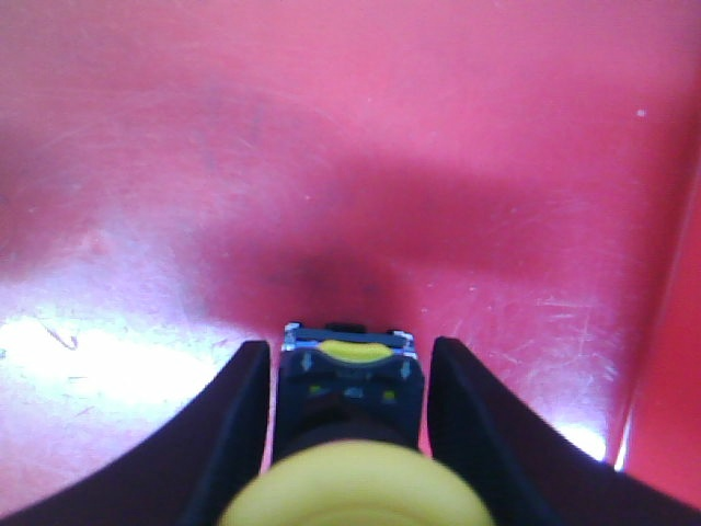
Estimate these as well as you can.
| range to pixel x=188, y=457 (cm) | 7 |
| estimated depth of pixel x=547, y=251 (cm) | 14 |
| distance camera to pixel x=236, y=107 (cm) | 14 |
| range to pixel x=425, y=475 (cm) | 7 |
